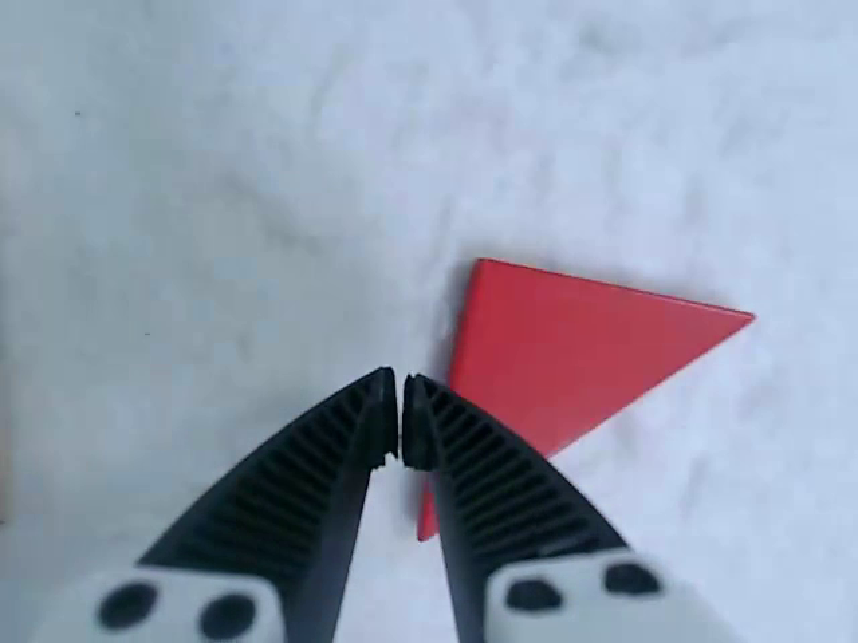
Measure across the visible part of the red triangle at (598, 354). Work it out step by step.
Physical span ≈ 3.7 cm
Edge pixels: (582, 434), (613, 285)
Span in the image = sqrt((613 - 582)^2 + (434 - 285)^2) = 152 px
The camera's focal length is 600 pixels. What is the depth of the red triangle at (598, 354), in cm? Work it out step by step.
Depth = focal length * physical span / span in the image = 600 * 3.7 / 152 = 14.6 cm
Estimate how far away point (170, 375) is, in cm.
14.4
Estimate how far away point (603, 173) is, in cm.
14.8
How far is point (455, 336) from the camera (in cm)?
14.7
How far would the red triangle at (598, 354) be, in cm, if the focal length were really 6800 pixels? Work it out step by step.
Depth = focal length * physical span / span in the image = 6800 * 3.7 / 152 = 165.5 cm
